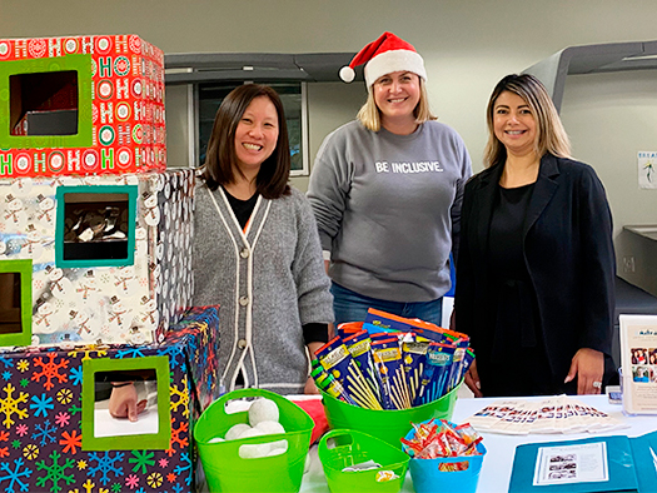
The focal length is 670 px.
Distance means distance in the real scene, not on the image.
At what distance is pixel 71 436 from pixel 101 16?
488 centimetres

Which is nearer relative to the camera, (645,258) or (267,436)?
(267,436)

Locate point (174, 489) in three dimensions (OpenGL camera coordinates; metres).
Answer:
(-0.25, -0.40, -1.11)

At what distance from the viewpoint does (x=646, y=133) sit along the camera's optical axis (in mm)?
5150

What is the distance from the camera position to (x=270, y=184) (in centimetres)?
182

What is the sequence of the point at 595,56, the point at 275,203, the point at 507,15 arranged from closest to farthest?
the point at 275,203 < the point at 595,56 < the point at 507,15

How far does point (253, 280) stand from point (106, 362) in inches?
26.8

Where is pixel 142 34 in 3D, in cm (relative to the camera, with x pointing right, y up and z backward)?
(-147, 168, -532)

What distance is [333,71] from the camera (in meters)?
4.79

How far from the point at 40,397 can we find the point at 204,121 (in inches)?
172

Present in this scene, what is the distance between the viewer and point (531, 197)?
1.89m

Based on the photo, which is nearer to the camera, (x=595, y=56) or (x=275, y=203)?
(x=275, y=203)

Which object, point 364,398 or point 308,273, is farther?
point 308,273

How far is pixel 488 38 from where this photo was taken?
204 inches

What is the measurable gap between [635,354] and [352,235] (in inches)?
44.0

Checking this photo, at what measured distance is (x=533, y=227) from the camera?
6.06 feet

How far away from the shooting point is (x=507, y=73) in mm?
5202

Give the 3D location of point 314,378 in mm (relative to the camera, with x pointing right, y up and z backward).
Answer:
(-25, -245, -1238)

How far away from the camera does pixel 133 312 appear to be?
1.14m

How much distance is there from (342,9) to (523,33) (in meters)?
1.44

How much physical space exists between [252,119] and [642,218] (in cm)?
434

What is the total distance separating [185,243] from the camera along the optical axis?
1464 mm

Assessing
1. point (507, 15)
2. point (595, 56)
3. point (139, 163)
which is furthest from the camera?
point (507, 15)
